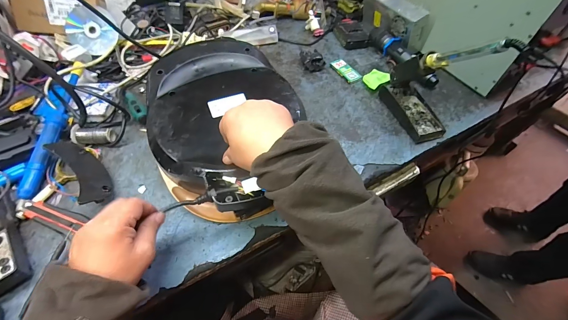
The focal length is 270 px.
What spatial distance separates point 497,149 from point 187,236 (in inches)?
70.92

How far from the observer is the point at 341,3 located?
837 mm

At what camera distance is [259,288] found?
111.8 centimetres

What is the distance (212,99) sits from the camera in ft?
1.548

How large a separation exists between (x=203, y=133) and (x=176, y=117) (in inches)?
2.36

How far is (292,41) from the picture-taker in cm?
79.4

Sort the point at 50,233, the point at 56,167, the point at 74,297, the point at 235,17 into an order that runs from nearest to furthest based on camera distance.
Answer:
the point at 74,297 → the point at 50,233 → the point at 56,167 → the point at 235,17

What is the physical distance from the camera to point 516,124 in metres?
1.342

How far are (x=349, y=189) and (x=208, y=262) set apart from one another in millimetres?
259

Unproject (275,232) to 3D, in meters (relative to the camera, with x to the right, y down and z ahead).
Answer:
(-0.013, 0.120, 0.445)

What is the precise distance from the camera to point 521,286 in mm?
1125

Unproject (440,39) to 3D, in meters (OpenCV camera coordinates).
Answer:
(0.407, -0.314, 0.684)

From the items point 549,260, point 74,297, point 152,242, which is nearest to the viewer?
point 74,297

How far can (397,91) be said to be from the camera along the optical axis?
2.019ft

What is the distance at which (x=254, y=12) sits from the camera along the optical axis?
81.2 cm

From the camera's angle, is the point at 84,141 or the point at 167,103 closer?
the point at 167,103

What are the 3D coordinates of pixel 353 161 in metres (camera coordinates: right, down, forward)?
(0.140, 0.003, 0.535)

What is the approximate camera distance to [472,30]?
2.010 feet

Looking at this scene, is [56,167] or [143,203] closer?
[143,203]

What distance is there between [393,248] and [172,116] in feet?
1.270

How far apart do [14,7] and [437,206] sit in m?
1.642

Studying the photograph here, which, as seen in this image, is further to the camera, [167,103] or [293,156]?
[167,103]

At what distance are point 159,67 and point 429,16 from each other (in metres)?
0.666
